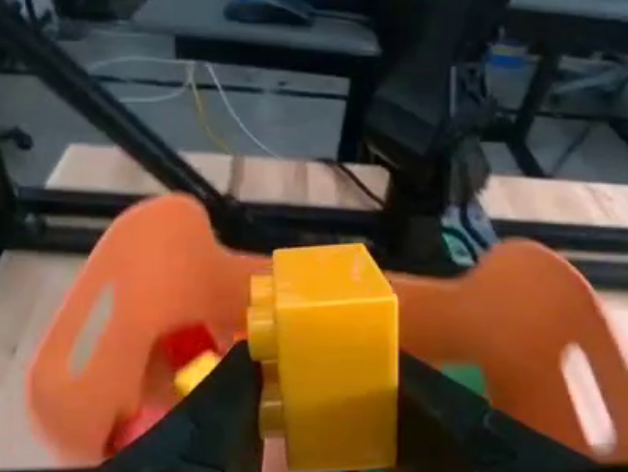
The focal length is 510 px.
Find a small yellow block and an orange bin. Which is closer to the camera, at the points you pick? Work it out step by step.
Small yellow block: at (322, 313), depth ≈ 8.1 cm
Orange bin: at (497, 319), depth ≈ 33.0 cm
Compare the depths: 8.1 < 33.0
Closer: small yellow block
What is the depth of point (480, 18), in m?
0.330
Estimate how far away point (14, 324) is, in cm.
38.8
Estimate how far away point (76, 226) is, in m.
0.462
